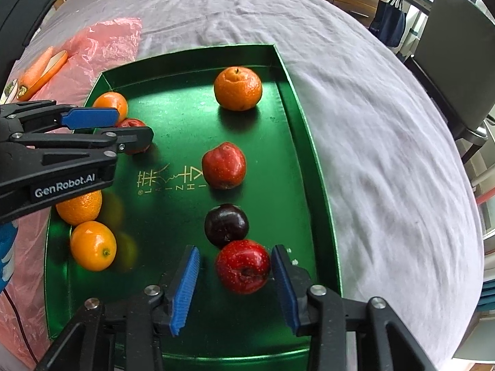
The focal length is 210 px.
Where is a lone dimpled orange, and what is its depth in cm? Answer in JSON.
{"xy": [238, 88], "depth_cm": 16.2}
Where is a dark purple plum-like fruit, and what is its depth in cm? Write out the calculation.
Location: (226, 225)
Opposite edges: (205, 233), (246, 215)
Size in pixels = √((246 − 205)² + (233 − 215)²) = 45 px
Actual size ≈ 2.9 cm
Distance = focal length × actual size ÷ size in pixels = 210 × 2.9 ÷ 45 = 13.5 cm
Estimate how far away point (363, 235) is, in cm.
13.6
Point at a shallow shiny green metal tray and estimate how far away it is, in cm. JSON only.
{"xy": [312, 158], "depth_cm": 13.8}
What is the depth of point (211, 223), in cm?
13.2
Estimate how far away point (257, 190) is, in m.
0.16
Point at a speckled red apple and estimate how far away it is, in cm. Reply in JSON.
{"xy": [243, 266], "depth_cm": 10.9}
